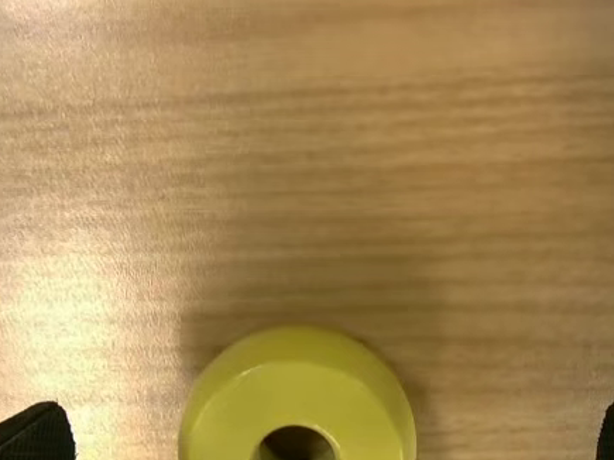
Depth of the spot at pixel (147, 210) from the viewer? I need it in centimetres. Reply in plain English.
In camera coordinates, the spot at pixel (147, 210) has a depth of 12.4 cm.
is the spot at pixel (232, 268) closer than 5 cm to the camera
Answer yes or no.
No.
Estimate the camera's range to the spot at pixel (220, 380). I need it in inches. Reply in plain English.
The spot at pixel (220, 380) appears at a camera distance of 4.2 in.
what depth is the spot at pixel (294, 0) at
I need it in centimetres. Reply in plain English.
The spot at pixel (294, 0) sits 11.8 cm from the camera.
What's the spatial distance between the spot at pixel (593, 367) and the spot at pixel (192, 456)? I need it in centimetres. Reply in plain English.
The spot at pixel (593, 367) and the spot at pixel (192, 456) sit about 8.9 cm from each other.
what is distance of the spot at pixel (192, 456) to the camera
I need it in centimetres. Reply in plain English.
The spot at pixel (192, 456) appears at a camera distance of 10.6 cm.
